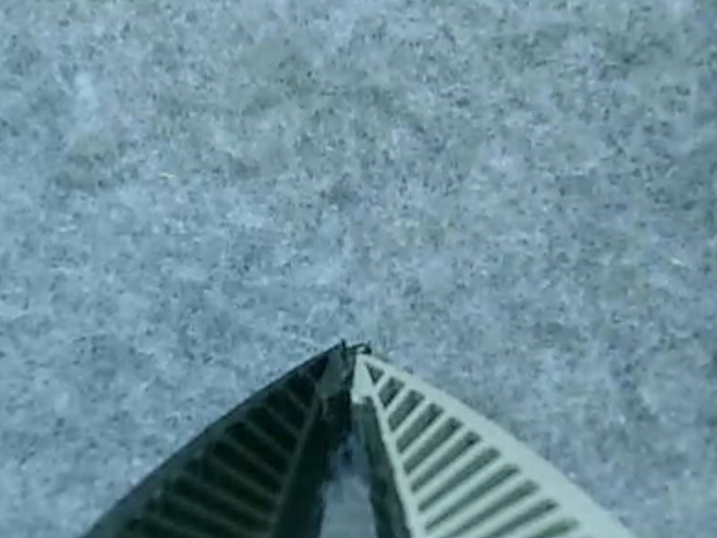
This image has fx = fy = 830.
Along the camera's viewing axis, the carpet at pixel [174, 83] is 14 centimetres out.
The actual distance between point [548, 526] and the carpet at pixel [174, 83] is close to 9 centimetres.
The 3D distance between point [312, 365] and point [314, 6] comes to 6 centimetres.
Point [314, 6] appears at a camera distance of 14 centimetres.
